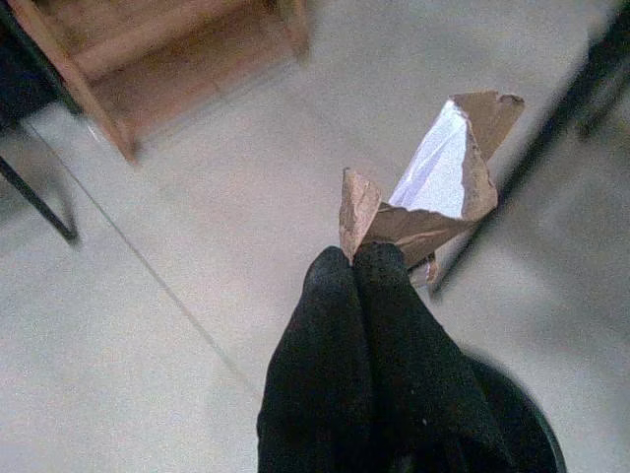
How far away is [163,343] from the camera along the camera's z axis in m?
0.738

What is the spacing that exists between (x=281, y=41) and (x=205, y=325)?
2.399 feet

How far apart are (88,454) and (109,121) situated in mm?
618

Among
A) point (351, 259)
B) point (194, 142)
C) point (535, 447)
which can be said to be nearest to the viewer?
point (351, 259)

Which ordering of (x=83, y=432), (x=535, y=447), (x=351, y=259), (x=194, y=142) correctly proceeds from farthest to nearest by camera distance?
(x=194, y=142), (x=83, y=432), (x=535, y=447), (x=351, y=259)

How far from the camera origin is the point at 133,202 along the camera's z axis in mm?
862

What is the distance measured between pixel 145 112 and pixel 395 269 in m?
0.991

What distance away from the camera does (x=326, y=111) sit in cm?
95.3

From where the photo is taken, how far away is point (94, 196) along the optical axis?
870 millimetres

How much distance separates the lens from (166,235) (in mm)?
829

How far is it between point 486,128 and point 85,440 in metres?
0.797

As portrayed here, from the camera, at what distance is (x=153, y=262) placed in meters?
0.805

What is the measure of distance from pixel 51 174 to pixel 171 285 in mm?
409

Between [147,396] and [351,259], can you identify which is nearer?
[351,259]

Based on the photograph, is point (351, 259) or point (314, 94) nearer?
point (351, 259)

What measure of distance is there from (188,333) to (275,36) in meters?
0.766

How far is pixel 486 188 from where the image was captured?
0.352 ft

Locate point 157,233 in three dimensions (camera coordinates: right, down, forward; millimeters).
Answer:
(-336, -8, 832)

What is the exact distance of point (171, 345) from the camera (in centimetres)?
73.7

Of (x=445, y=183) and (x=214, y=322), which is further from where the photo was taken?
(x=214, y=322)

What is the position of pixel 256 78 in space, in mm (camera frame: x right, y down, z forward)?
(-157, -403, 1013)

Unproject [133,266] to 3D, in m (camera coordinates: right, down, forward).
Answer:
(-0.371, 0.060, 0.800)

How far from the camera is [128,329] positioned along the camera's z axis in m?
0.750
